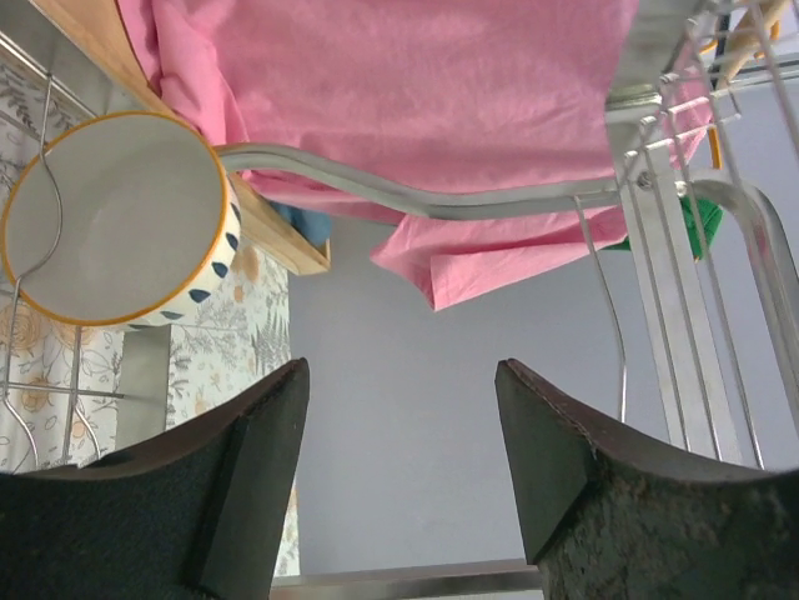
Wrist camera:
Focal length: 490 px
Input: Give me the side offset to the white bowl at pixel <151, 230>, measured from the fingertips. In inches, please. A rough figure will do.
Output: 5 in left to line up with the white bowl at pixel <151, 230>.
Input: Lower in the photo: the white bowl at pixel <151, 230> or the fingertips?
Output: In the photo, the fingertips appear lower than the white bowl at pixel <151, 230>.
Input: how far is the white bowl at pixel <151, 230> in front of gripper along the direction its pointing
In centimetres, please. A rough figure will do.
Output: I'd say 10 cm.
